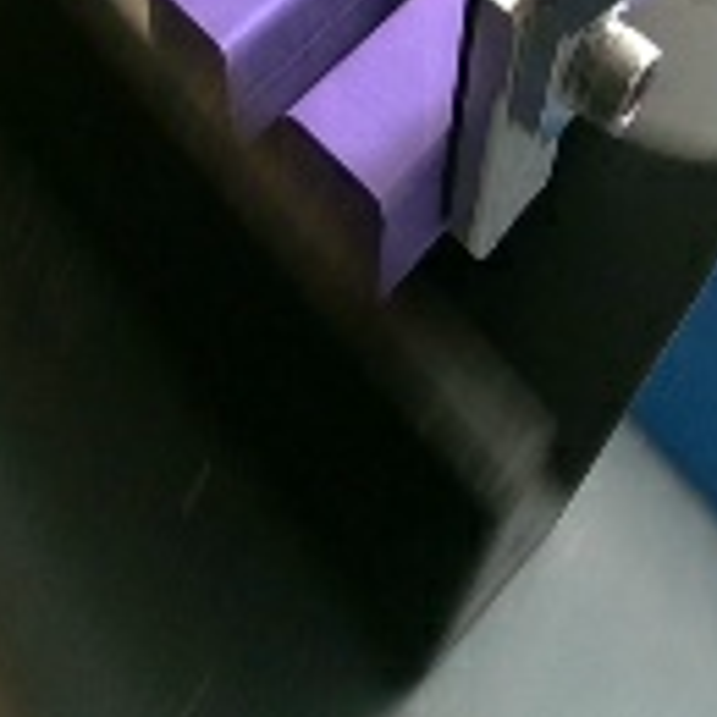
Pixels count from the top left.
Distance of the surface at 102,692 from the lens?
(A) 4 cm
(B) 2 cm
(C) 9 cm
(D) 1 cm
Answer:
C
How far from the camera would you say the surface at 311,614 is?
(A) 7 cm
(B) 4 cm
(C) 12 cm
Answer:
C
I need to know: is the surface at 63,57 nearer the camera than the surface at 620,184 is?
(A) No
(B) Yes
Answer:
B
